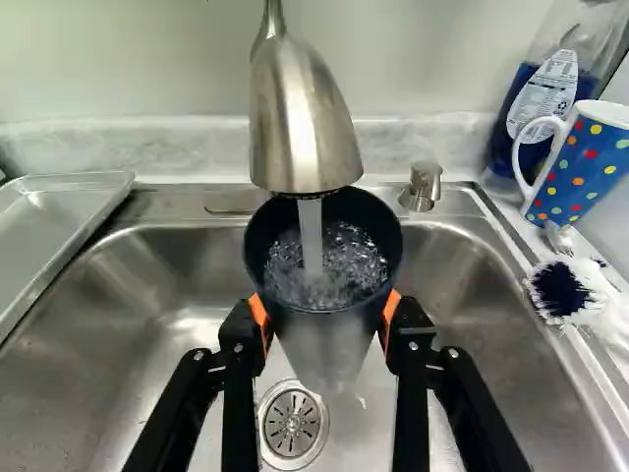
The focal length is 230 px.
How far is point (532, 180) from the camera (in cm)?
33.0
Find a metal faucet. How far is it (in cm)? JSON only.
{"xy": [305, 147], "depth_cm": 9.3}
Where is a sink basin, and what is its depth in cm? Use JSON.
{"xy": [147, 294], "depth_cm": 37.5}
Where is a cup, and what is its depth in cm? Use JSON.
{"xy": [586, 162], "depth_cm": 24.9}
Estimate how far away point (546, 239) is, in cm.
30.2
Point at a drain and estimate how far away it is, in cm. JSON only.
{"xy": [293, 418], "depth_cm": 36.2}
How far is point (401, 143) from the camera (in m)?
0.38
